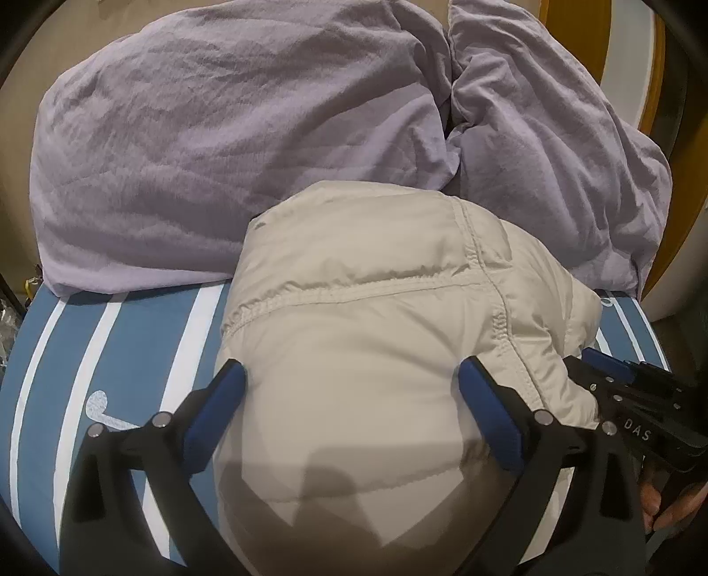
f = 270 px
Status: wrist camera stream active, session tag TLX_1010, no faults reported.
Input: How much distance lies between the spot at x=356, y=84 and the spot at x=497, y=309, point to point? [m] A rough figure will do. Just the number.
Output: 0.22
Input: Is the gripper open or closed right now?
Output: It is open.
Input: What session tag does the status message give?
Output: TLX_1010
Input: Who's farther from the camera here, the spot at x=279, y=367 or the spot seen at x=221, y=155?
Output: spot seen at x=221, y=155
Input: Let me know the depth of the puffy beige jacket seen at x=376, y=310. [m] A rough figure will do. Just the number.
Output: 0.12
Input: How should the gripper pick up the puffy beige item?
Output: Pinch a loose fold of the fabric gently and lift slowly so it doesn't slip or tear.
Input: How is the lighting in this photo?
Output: The light is soft and indoor, with a shadow falling over the lower part of the scene.
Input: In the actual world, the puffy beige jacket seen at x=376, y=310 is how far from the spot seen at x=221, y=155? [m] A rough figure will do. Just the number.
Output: 0.19
